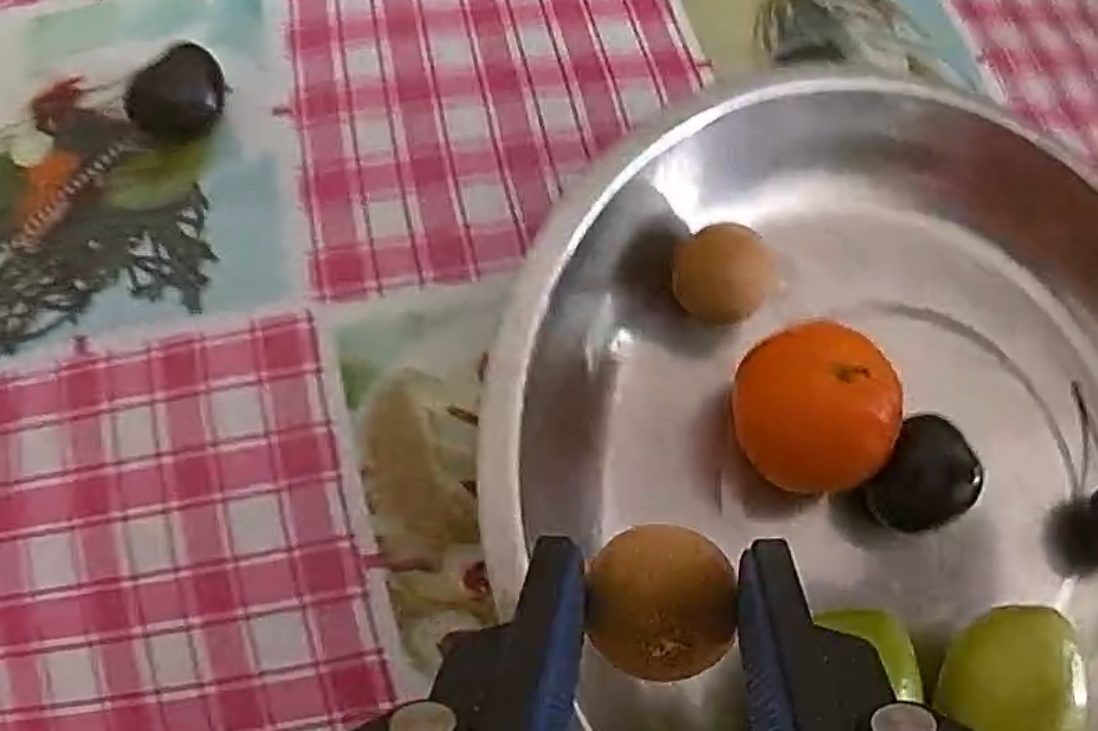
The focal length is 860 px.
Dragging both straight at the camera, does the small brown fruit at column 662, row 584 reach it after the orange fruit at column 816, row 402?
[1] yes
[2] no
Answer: [2]
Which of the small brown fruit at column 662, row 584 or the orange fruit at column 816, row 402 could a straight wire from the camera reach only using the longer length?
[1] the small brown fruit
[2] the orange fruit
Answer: [2]
